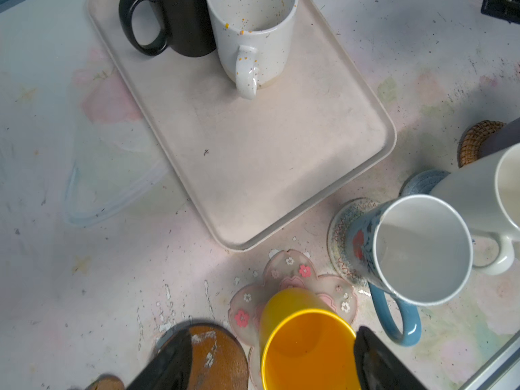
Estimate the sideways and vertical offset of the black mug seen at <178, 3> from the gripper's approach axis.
To center the black mug seen at <178, 3> on the tool axis, the gripper moves 9.4 centimeters left and 15.8 centimeters up.
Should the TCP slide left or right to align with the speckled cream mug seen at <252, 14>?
Left for the speckled cream mug seen at <252, 14>.
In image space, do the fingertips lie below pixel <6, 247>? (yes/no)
Yes.
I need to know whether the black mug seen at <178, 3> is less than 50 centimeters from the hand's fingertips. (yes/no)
Yes
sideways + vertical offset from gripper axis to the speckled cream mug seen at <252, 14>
Aligning the claw with the speckled cream mug seen at <252, 14> in the tool frame takes 1.8 centimeters left and 15.5 centimeters up.
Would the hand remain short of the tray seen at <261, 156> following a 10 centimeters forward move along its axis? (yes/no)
Yes
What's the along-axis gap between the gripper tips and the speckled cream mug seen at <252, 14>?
The speckled cream mug seen at <252, 14> is 26.4 centimeters ahead.
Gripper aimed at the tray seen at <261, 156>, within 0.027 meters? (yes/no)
Yes
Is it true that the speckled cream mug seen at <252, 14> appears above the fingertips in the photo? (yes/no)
Yes.
